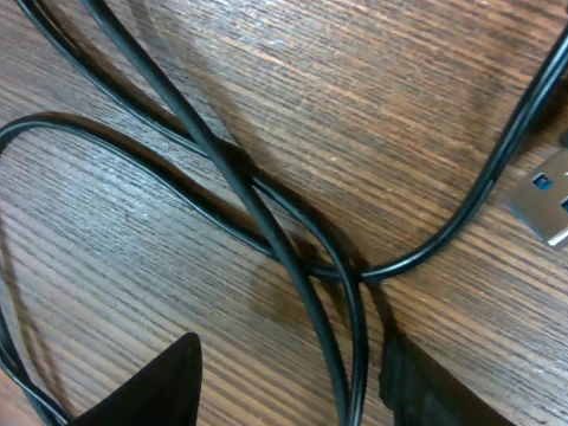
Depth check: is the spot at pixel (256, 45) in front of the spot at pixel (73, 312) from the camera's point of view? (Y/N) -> Y.
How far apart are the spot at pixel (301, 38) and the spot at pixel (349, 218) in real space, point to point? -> 1.5 in.
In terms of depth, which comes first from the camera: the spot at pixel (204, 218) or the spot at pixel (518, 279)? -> The spot at pixel (518, 279).
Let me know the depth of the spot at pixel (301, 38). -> 3.0 in.
